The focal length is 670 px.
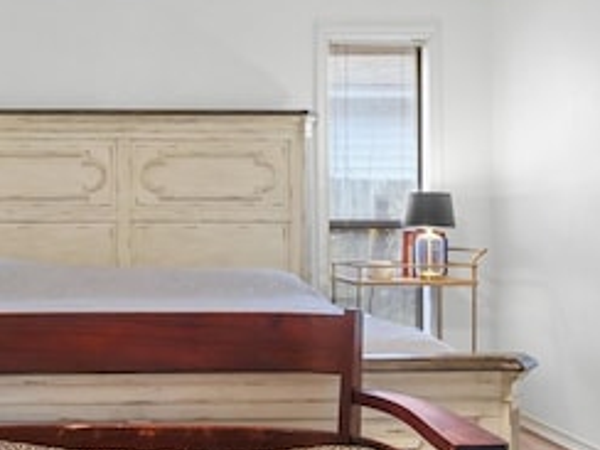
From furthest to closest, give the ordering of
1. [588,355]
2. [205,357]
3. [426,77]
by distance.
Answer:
[426,77] → [588,355] → [205,357]

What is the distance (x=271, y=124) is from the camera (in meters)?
3.75

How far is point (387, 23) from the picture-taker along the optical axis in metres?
4.14

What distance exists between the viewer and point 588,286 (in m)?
3.60

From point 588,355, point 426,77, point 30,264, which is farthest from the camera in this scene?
point 426,77

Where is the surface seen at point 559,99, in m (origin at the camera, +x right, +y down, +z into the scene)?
(1.21, -0.62, 3.81)

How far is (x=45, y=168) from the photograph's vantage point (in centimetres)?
338

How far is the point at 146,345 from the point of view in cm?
163

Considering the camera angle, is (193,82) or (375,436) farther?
(193,82)

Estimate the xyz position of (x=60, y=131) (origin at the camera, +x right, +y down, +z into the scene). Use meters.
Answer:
(-1.28, -0.50, 3.41)

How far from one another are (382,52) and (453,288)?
4.71ft

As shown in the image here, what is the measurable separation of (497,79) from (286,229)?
5.02ft

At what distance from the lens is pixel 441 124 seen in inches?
168

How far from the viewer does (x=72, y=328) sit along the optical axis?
159 cm

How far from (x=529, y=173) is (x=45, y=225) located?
2.59 metres

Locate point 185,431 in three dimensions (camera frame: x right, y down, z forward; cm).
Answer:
(-28, 50, 161)

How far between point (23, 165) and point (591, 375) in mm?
2916

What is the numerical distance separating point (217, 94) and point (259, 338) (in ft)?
7.96

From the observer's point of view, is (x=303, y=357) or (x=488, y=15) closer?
(x=303, y=357)

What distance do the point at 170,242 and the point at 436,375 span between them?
1913mm

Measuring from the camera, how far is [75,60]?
142 inches

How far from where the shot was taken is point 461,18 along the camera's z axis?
4297 millimetres

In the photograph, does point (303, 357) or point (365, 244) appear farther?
point (365, 244)
